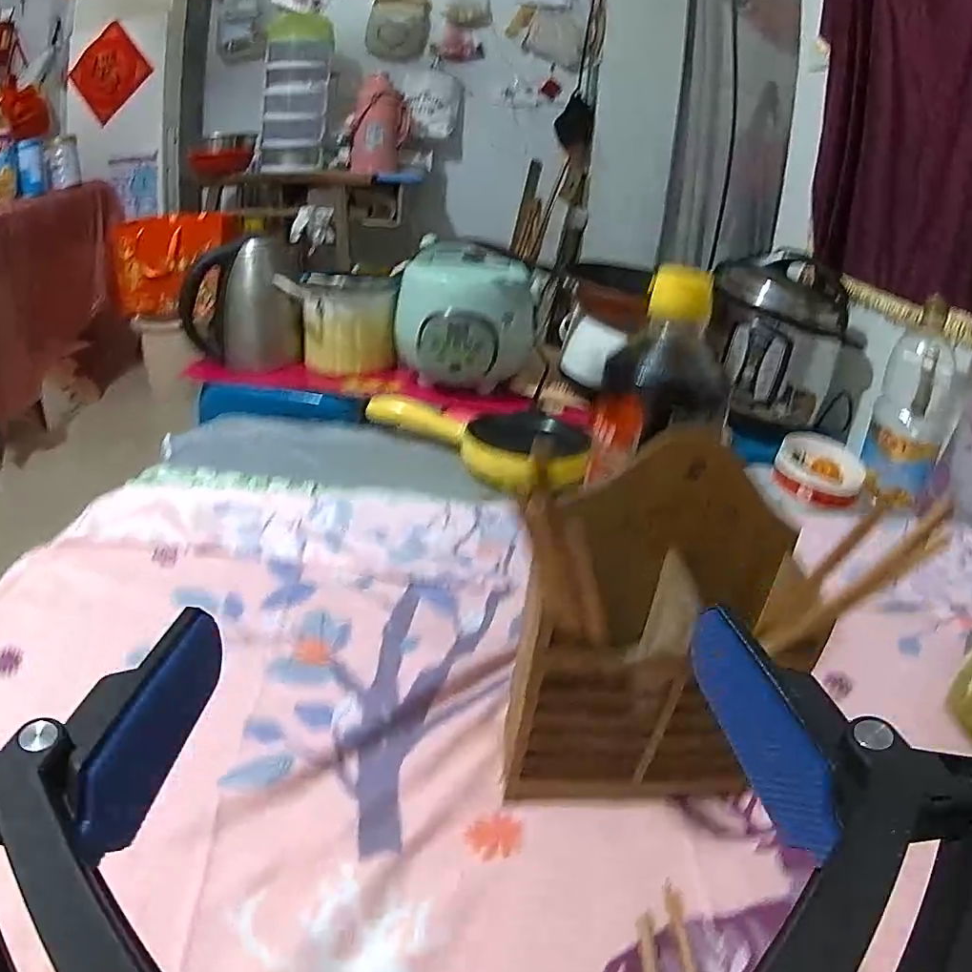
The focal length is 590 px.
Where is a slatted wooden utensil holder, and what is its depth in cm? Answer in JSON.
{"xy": [601, 721], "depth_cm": 25.3}
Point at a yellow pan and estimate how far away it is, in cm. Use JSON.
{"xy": [495, 441], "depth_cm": 66.0}
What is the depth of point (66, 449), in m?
1.52
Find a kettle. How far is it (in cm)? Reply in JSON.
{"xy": [257, 324], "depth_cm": 90.3}
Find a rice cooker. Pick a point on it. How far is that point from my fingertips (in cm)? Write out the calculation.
Where the fingertips would meet: at (458, 600), depth ≈ 13.1 cm
Rice cooker: at (464, 324), depth ≈ 82.5 cm
Forward = object depth - fingertip depth = 82.5 - 13.1 = 69.4 cm
Right of the fingertips ≈ 0.7 cm
Down from the fingertips ≈ -21.0 cm
Straight-line distance = √(forward² + right² + down²) = √(69.4² + 0.7² + (-21.0)²) = 72.5 cm
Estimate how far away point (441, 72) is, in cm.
195.9
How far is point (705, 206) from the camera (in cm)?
198.4
